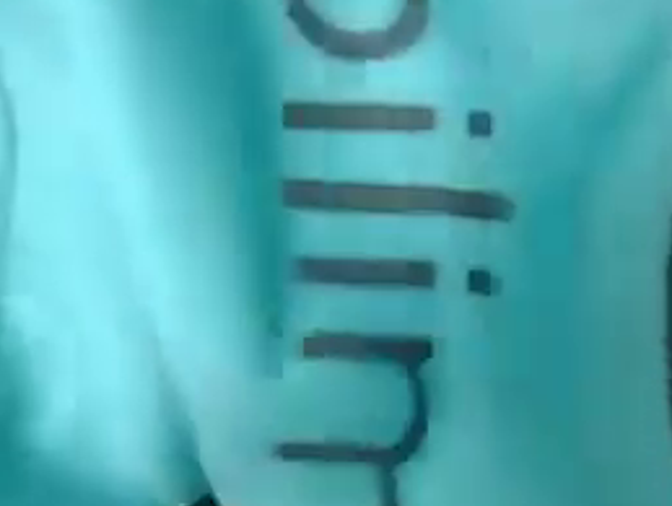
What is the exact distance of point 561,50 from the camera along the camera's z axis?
94 millimetres

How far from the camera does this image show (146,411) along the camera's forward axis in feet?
0.36

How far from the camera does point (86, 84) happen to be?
0.314 ft

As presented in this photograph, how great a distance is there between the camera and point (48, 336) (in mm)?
110

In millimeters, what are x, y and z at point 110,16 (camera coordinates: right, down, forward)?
(-18, -18, 93)

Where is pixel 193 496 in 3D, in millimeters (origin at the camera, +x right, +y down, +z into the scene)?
(-14, 24, 116)

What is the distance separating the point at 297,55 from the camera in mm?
97

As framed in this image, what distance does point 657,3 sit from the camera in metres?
0.09

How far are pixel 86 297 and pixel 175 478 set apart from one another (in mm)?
21

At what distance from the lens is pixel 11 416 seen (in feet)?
0.37

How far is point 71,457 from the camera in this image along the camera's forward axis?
115 mm

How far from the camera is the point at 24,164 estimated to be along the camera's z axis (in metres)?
0.10

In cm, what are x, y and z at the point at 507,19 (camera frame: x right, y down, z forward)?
(1.3, -1.8, 9.5)
